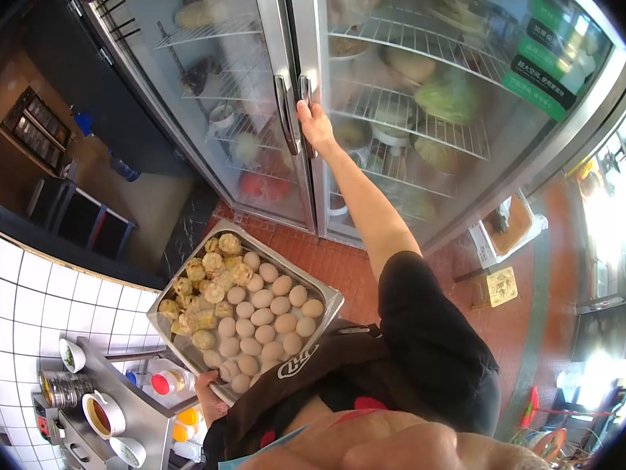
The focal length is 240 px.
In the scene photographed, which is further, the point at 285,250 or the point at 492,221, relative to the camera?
the point at 285,250

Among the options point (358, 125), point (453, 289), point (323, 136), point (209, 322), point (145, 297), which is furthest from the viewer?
point (453, 289)

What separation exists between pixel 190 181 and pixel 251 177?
62.2 cm

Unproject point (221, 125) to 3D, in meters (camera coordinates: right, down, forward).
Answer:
(-0.402, -0.485, 0.934)

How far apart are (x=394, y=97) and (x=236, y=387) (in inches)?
35.84

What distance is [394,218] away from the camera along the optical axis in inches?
14.57

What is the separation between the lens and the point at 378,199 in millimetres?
380

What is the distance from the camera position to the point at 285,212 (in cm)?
144.5

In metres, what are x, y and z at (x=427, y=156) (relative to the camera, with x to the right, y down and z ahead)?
(0.415, -0.279, 0.764)

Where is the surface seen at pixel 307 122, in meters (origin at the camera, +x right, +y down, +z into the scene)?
(-0.009, -0.216, 0.428)

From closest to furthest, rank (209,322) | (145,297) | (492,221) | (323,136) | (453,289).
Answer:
(323,136) < (209,322) < (492,221) < (145,297) < (453,289)

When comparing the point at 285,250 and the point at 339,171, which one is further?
the point at 285,250

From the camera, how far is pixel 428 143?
748mm

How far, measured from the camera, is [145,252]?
1588 mm

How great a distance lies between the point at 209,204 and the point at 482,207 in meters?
1.571

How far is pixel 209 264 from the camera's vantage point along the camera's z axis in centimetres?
49.7

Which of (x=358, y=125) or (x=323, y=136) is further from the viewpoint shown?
(x=358, y=125)

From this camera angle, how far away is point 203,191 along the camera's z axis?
1.576 metres

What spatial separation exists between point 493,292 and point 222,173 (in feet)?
5.599

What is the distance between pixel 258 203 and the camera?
1.380m

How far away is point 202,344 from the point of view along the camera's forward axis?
0.457m

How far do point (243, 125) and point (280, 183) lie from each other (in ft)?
1.401

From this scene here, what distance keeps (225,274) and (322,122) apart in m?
0.388
